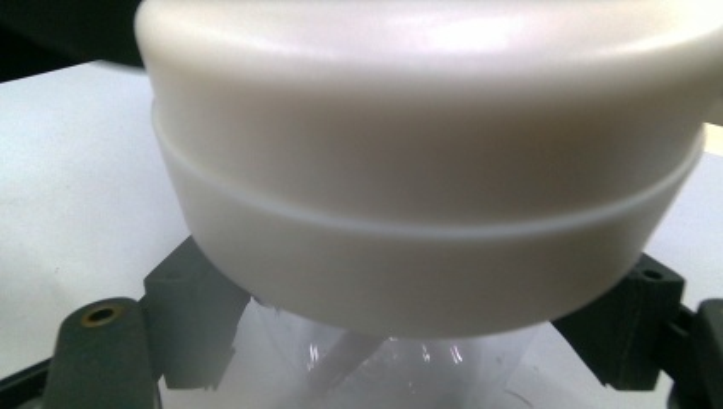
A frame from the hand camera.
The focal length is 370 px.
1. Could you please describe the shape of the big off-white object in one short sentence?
It is round, with sides that look narrower towards the bottom.
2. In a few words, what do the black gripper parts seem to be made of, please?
Black plastic, it seems.
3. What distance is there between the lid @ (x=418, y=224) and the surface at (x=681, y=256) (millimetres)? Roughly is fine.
180
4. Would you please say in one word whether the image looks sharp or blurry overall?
Blurry
